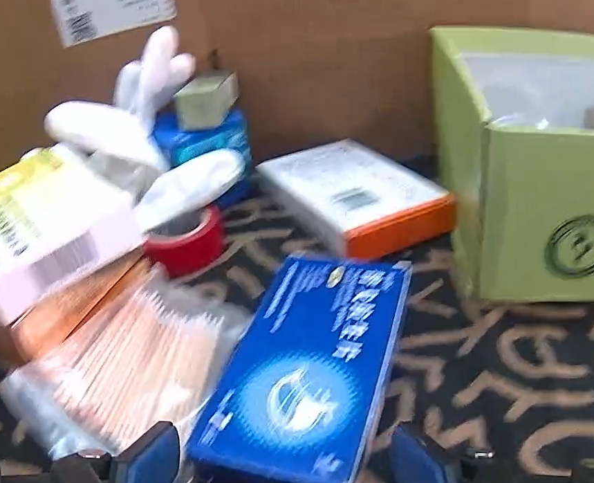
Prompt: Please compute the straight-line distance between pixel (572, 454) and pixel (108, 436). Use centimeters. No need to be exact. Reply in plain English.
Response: Around 17 centimeters.

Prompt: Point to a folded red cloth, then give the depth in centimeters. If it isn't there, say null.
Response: null

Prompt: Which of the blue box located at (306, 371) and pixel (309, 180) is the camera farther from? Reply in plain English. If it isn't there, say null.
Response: Pixel (309, 180) is farther.

